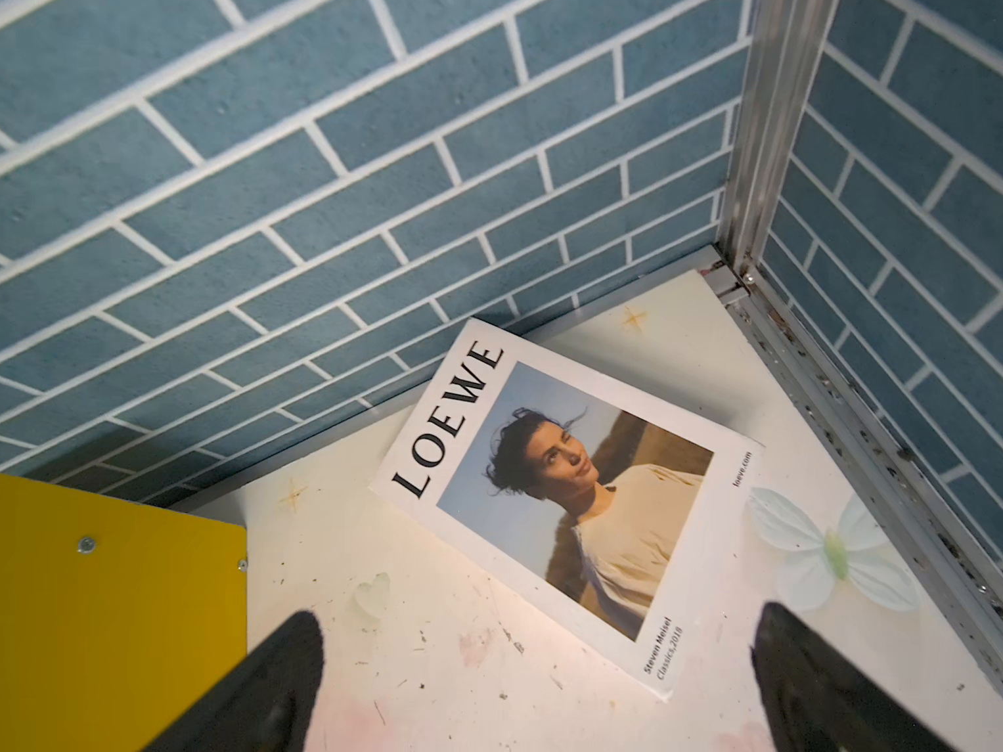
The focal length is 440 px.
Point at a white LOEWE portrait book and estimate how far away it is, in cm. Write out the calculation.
Pixel: (579, 482)
Edges: (413, 410), (730, 581)
Apparent size = √((730 - 413)² + (581 - 410)²) = 360 px
Physical size ≈ 28.9 cm
Distance = focal length × physical size / apparent size = 440 × 28.9 / 360 = 35.3 cm
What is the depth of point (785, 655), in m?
0.080
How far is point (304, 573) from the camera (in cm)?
41.1
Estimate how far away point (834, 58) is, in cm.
29.0
